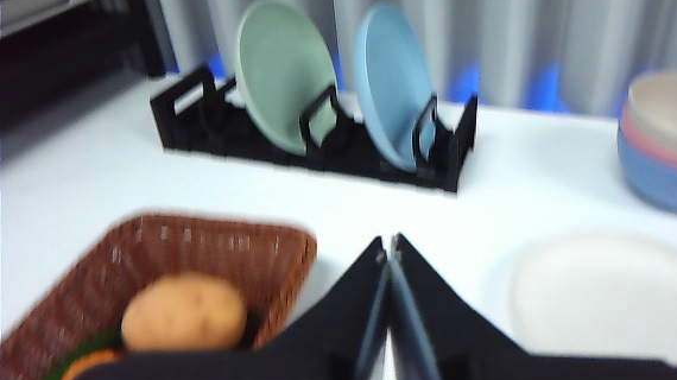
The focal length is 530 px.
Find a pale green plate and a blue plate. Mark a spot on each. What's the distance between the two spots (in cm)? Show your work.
Pale green plate: pixel (283, 65), depth ≈ 68.9 cm
Blue plate: pixel (394, 86), depth ≈ 66.0 cm
Offset across the image ≈ 14.6 cm
Depth offset = 68.9 - 66.0 = 2.9 cm
Distance = sqrt(offset across the image^2 + depth offset^2) = sqrt(14.6^2 + 2.9^2) = 14.9 cm
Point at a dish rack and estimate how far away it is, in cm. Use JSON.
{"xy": [217, 127], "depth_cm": 73.0}
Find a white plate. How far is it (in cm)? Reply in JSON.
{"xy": [592, 293], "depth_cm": 49.1}
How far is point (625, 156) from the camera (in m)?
0.588
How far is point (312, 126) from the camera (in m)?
0.708
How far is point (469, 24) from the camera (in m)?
0.777
